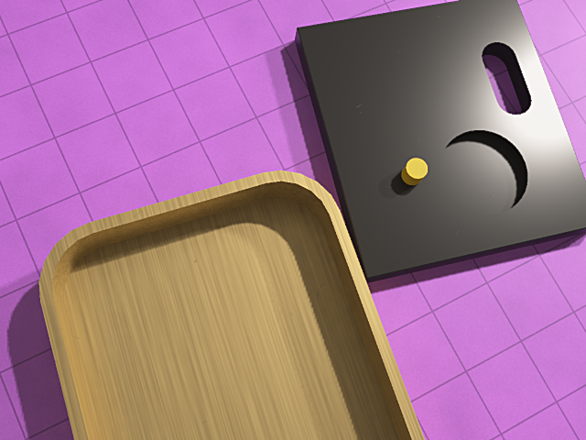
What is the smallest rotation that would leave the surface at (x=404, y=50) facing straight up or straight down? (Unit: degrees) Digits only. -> 0
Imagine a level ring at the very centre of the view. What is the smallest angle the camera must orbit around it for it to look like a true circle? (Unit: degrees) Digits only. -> 18
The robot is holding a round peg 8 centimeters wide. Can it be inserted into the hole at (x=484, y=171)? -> no
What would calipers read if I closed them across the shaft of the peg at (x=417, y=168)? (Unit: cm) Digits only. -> 1
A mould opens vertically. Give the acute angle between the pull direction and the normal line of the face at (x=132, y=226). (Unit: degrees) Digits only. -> 89
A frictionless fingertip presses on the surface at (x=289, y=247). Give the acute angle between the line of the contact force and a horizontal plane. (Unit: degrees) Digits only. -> 90
